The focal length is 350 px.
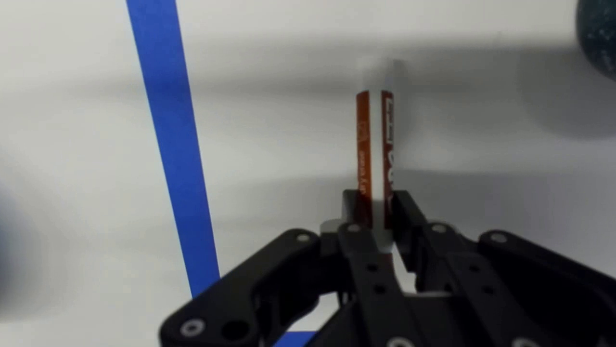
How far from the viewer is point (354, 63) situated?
19.1 cm

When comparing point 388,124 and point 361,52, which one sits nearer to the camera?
point 388,124

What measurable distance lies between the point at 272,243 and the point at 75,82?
15.7 cm

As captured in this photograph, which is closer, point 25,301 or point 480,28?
point 480,28

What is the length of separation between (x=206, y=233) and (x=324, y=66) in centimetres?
13.9

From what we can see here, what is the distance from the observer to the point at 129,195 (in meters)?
0.231

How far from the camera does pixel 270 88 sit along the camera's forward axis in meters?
0.197

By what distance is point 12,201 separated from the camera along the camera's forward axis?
0.232 metres

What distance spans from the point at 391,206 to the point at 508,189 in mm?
119

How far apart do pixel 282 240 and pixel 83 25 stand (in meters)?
0.156

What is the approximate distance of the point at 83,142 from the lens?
212 millimetres

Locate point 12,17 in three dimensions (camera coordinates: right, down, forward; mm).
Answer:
(-149, -79, 177)

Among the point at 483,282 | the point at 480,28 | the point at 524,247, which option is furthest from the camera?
the point at 480,28

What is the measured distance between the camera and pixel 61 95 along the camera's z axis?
197mm

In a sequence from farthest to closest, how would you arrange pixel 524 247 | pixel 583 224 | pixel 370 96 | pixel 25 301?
pixel 25 301
pixel 583 224
pixel 370 96
pixel 524 247

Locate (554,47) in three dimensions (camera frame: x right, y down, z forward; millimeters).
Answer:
(131, -68, 190)

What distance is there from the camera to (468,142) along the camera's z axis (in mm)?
216

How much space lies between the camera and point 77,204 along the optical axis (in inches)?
9.20

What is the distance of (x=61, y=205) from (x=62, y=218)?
0.011 metres

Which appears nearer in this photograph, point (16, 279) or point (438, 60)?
point (438, 60)

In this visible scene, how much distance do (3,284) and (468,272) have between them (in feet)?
1.078

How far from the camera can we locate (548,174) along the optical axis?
229 millimetres

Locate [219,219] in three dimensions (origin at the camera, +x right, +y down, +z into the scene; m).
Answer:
(-0.062, 0.030, 0.242)
